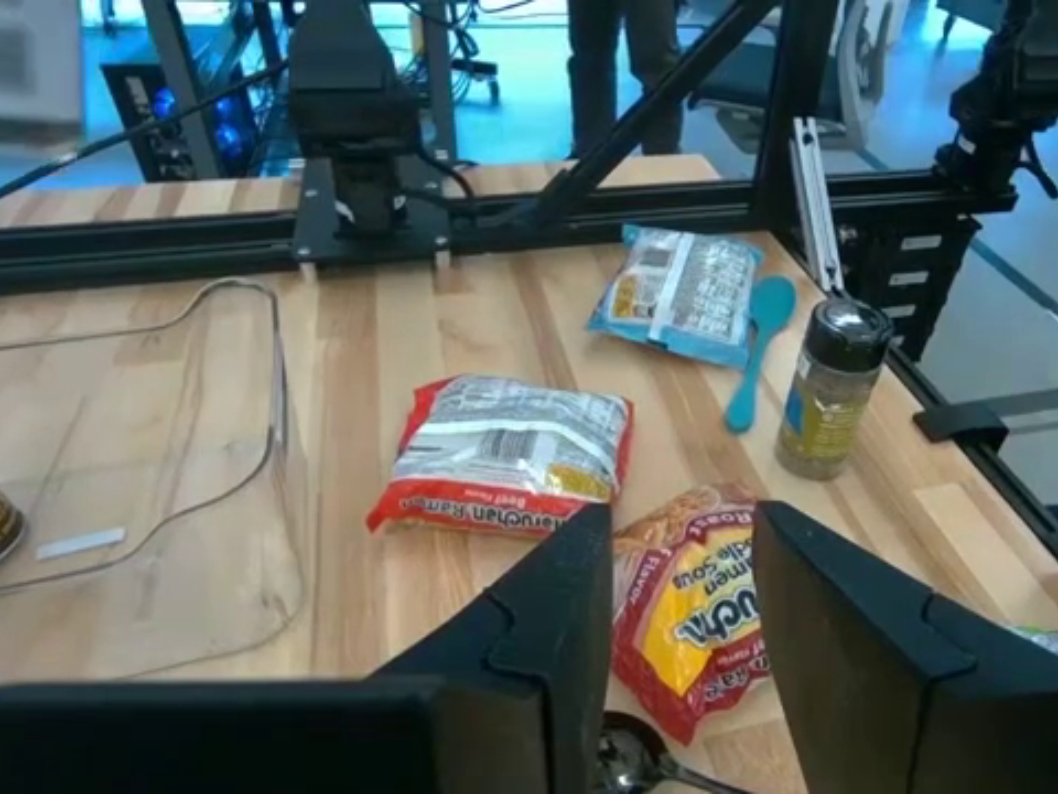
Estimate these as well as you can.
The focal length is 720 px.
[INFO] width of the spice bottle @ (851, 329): 4 cm
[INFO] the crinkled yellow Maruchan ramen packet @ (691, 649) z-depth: 30 cm
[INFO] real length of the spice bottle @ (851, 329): 11 cm
